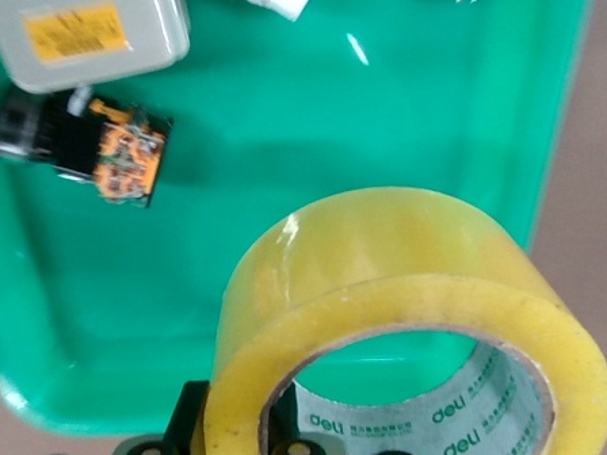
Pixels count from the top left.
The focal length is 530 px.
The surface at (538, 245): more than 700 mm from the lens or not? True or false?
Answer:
False.
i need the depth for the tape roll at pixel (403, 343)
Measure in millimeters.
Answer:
308
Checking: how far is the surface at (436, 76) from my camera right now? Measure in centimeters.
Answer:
22.7
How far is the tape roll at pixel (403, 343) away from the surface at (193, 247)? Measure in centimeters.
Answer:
13.3
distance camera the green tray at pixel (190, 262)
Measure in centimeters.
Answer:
27.1
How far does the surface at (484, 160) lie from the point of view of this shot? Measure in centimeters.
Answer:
24.2
